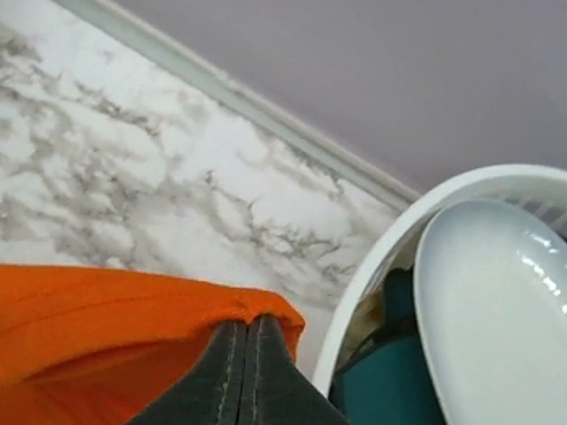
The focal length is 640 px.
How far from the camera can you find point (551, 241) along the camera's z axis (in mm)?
524

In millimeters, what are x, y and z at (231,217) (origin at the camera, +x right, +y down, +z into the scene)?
(-50, 5, 614)

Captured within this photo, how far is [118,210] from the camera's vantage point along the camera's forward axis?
1.932ft

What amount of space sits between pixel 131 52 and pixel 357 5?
254 mm

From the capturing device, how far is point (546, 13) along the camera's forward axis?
18.84 inches

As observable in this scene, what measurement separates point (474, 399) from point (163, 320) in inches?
14.20

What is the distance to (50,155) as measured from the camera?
1.962 feet

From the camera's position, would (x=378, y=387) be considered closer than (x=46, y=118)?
Yes

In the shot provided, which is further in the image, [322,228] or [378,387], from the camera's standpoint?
[322,228]

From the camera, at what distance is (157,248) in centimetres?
58.1

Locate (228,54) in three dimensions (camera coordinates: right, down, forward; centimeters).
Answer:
(-5.8, -16.6, 67.9)

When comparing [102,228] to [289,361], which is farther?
[102,228]

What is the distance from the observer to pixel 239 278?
587 mm

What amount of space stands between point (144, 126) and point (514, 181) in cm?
35.3

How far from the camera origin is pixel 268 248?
608 millimetres

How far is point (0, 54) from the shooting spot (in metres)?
0.637

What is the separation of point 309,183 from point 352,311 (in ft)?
0.825

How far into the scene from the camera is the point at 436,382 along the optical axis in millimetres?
413

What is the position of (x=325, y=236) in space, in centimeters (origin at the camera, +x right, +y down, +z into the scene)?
(4.1, 2.4, 62.9)

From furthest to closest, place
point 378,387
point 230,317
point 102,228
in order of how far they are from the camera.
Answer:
point 102,228 → point 378,387 → point 230,317

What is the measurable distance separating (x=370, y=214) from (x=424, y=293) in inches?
8.16

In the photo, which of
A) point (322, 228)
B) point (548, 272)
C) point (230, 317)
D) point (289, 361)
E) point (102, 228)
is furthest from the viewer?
point (322, 228)

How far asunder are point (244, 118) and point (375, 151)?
0.467 feet
